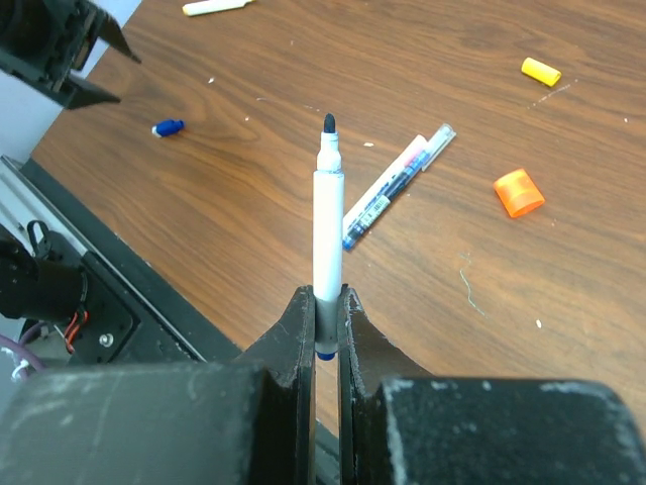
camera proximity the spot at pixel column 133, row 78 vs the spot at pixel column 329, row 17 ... The spot at pixel column 329, row 17
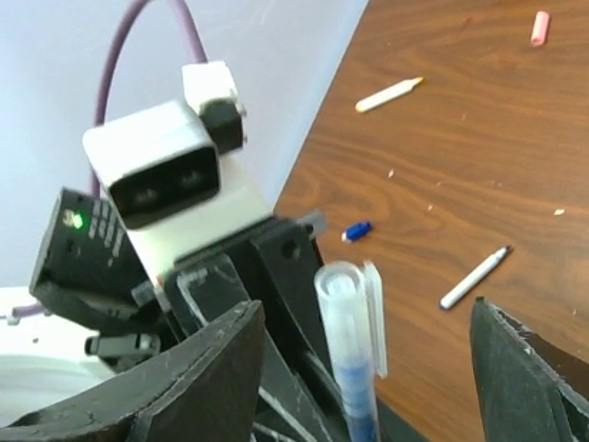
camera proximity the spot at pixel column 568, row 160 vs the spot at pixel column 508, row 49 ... The spot at pixel column 568, row 160
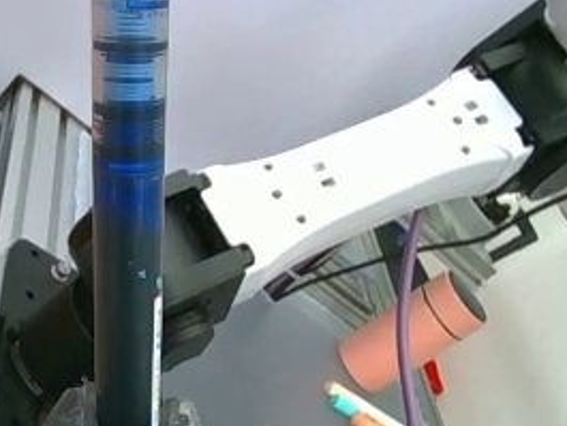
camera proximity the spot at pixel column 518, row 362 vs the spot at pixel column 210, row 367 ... The spot at pixel column 210, row 367
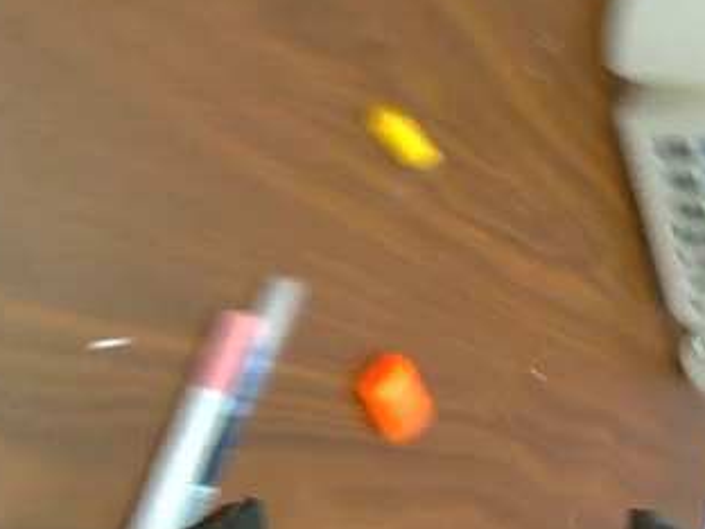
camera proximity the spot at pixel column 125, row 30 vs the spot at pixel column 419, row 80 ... The spot at pixel column 125, row 30
